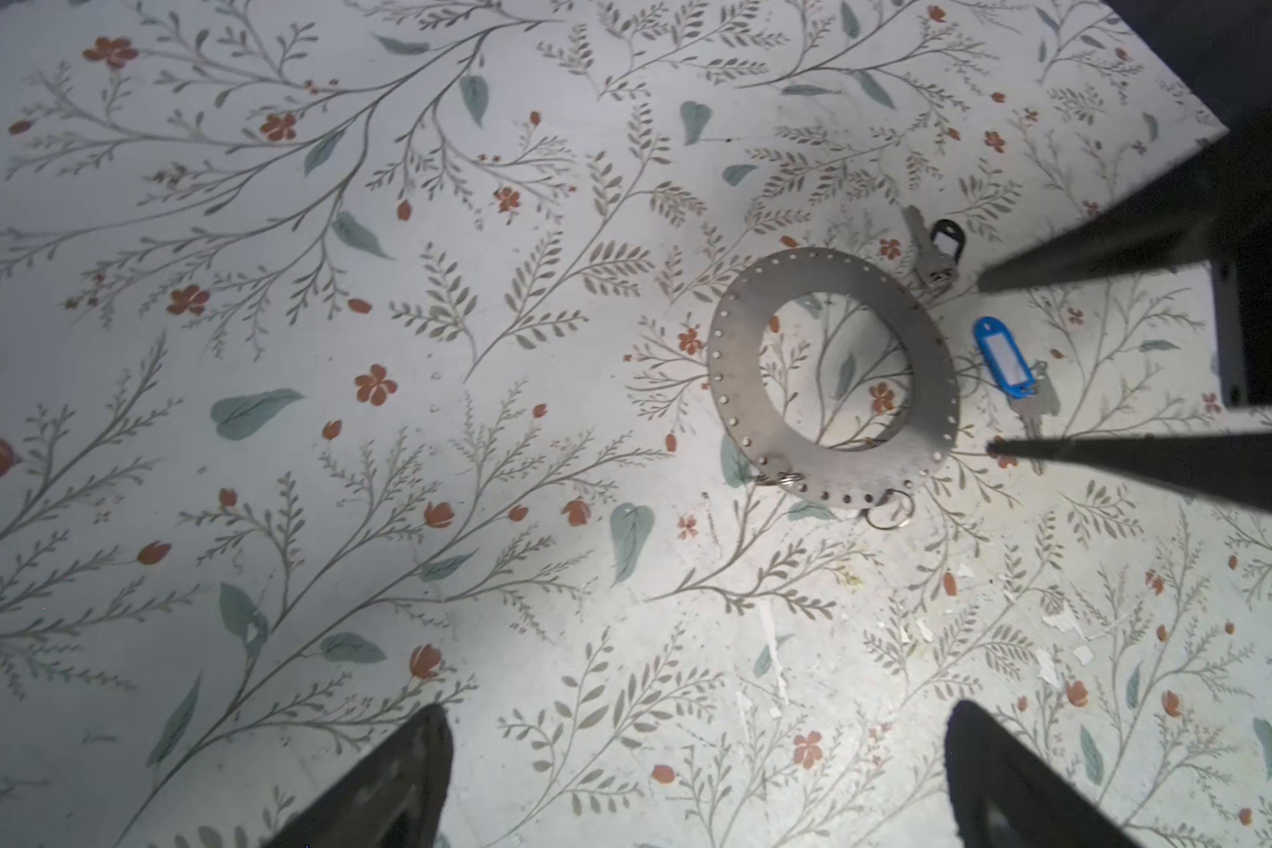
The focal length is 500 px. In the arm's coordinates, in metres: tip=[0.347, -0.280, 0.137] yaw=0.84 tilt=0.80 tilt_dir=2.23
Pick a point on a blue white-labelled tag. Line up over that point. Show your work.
Blue white-labelled tag: pixel (1002, 358)
Spot straight below the gripper: (639, 675)
Error right in the picture ≈ 0.205 m
Error up in the picture ≈ 0.152 m
Picture right, in the arm's axes = (cos(yaw), sin(yaw)) = (cos(0.84), sin(0.84)) = (0.667, 0.745)
Picture up, in the arm's axes = (-sin(yaw), cos(yaw)) = (-0.745, 0.667)
Move = error right · picture right + error up · picture up = 0.205 · (0.667, 0.745) + 0.152 · (-0.745, 0.667) = (0.023, 0.254) m
Target = tip + move = (0.347, -0.280) + (0.023, 0.254) = (0.370, -0.026) m
Distance to move = √(0.023² + 0.254²) = 0.255 m
Lined up to begin with (within 0.02 m)? 0.255 ≥ 0.02, so no
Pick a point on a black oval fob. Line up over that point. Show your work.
Black oval fob: pixel (946, 240)
Spot straight below the gripper: (639, 675)
Error right in the picture ≈ 0.182 m
Error up in the picture ≈ 0.224 m
Picture right, in the arm's axes = (cos(yaw), sin(yaw)) = (cos(0.84), sin(0.84)) = (0.667, 0.745)
Picture up, in the arm's axes = (-sin(yaw), cos(yaw)) = (-0.745, 0.667)
Move = error right · picture right + error up · picture up = 0.182 · (0.667, 0.745) + 0.224 · (-0.745, 0.667) = (-0.045, 0.285) m
Target = tip + move = (0.347, -0.280) + (-0.045, 0.285) = (0.302, 0.005) m
Distance to move = √((-0.045)² + 0.285²) = 0.289 m
Lined up to begin with (within 0.02 m)? 0.289 ≥ 0.02, so no
